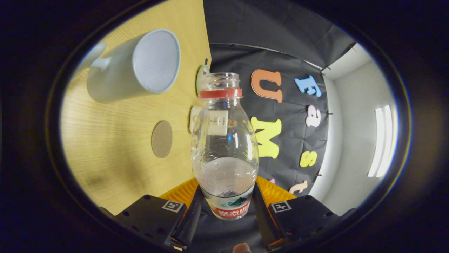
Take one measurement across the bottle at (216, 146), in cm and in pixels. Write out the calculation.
Actual size ≈ 5.6 cm
Edge pixels: (190, 148), (257, 144)
Size in the image = sqrt((257 - 190)^2 + (148 - 144)^2) = 67 px
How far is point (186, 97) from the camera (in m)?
0.388
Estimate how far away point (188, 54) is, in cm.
32.3
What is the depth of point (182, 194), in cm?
8.9
